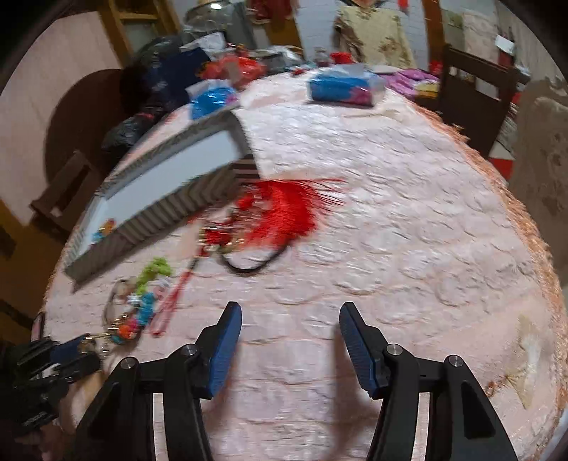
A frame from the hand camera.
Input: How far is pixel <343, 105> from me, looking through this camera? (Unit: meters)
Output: Approx. 0.321 m.
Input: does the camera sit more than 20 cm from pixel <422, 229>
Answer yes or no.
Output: No.
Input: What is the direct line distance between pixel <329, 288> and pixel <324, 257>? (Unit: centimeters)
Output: Approx. 2.5 cm.
